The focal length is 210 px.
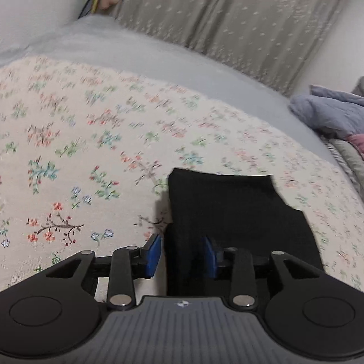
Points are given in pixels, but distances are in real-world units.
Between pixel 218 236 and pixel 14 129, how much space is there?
0.312 metres

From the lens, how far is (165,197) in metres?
0.253

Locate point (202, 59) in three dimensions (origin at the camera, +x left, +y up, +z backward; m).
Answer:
(-0.116, 0.718, -1.072)

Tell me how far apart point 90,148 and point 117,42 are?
74.1 centimetres

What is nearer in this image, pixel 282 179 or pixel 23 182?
pixel 23 182

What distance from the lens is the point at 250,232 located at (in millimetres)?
227

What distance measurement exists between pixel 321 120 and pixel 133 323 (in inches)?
44.33

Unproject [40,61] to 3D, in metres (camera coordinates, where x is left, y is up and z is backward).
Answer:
(0.384, 0.334, -0.401)

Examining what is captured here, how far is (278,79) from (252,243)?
2.510 metres

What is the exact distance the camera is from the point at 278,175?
393mm

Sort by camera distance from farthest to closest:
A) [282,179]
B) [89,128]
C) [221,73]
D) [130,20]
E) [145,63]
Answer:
[130,20] > [221,73] > [145,63] > [282,179] > [89,128]

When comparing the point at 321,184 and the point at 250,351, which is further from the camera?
the point at 321,184

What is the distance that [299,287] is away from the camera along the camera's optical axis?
0.060m

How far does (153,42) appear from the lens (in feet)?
3.143

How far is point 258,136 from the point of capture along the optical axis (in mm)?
496

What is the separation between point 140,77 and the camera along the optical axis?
0.482 m

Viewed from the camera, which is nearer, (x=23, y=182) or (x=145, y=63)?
(x=23, y=182)

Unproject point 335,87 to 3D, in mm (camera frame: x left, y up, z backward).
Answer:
(-1498, 965, -1505)

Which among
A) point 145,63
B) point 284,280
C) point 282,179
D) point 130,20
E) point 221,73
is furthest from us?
point 130,20

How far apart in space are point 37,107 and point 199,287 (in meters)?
0.350

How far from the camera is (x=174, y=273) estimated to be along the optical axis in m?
0.166

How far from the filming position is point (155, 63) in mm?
672

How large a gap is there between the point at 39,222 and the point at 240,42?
2.436 metres
